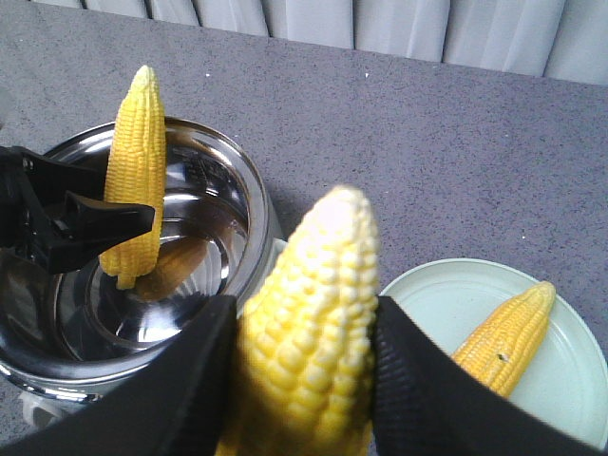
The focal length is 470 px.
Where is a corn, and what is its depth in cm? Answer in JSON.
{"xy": [302, 363], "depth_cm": 9.7}
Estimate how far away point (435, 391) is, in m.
0.08
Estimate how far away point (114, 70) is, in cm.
68.9
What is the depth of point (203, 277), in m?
0.45
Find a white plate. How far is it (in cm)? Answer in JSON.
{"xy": [448, 294], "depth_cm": 43.8}
